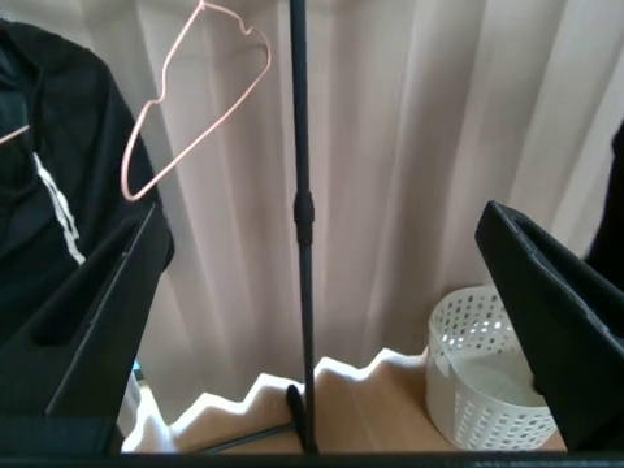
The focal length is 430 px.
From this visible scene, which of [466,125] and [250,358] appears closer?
[466,125]

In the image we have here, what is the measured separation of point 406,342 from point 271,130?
85.8cm

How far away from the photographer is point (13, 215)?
0.486 meters

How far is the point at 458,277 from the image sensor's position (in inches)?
48.30

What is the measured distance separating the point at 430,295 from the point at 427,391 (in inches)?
10.83

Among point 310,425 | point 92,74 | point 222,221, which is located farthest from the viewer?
point 310,425

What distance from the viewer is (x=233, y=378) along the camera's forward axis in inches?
46.22

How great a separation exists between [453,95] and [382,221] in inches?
12.09

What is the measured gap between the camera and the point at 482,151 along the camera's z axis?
0.979m

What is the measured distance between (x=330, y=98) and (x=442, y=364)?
670 mm

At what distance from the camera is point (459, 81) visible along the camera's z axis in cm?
84.7

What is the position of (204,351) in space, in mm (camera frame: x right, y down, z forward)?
(-284, 310, 1112)

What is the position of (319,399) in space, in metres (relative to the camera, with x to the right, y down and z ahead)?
(0.020, 0.503, 1.292)

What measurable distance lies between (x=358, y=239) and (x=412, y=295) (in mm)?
290

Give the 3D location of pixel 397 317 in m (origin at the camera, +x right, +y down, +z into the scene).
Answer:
(0.248, 0.246, 1.263)

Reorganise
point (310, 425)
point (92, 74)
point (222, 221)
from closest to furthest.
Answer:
point (92, 74)
point (222, 221)
point (310, 425)

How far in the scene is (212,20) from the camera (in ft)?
2.198

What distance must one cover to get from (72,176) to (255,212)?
40.4 centimetres

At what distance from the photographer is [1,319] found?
0.518 meters

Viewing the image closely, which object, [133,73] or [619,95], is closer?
[133,73]

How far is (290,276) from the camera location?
3.314 feet

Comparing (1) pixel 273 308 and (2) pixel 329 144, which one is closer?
(2) pixel 329 144

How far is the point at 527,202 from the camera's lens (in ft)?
3.716
